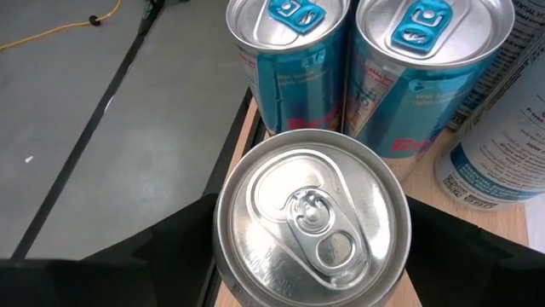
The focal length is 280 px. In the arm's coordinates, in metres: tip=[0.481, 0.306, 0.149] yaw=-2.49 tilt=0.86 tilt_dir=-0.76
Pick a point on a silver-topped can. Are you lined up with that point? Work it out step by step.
Silver-topped can: pixel (312, 223)
Going straight down, the gripper lands at: (300, 204)
Offset right in the image ~ 0.006 m
Offset up in the image ~ -0.015 m
Image right, in the arm's axes = (cos(yaw), sin(yaw)) = (cos(-2.49), sin(-2.49)) = (-0.795, -0.606)
Image up, in the arm's axes = (-sin(yaw), cos(yaw)) = (0.606, -0.795)
Move = offset right * image right + offset up * image up = 0.006 * (-0.795, -0.606) + (-0.015) * (0.606, -0.795) = (-0.014, 0.008) m
Goal = tip + move = (0.481, 0.306) + (-0.014, 0.008) = (0.467, 0.314) m
Distance to move = sqrt((-0.014)**2 + 0.008**2) = 0.016 m
Lined up (within 0.02 m)? 0.016 < 0.02, so yes
